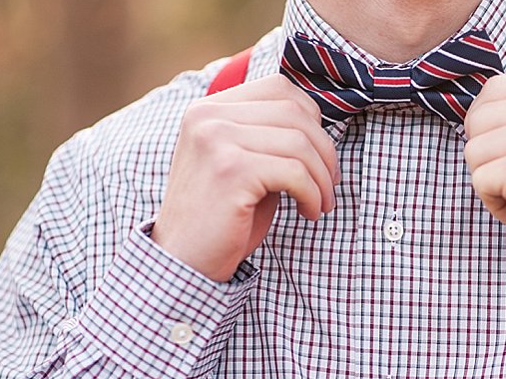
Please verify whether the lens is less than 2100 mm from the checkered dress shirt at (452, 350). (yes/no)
Yes.
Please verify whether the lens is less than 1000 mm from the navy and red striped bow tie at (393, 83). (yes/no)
Yes.
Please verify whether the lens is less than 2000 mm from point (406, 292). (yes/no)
Yes.
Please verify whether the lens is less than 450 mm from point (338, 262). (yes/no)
No.
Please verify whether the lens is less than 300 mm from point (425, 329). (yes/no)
No.
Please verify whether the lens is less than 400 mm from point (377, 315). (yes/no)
No.
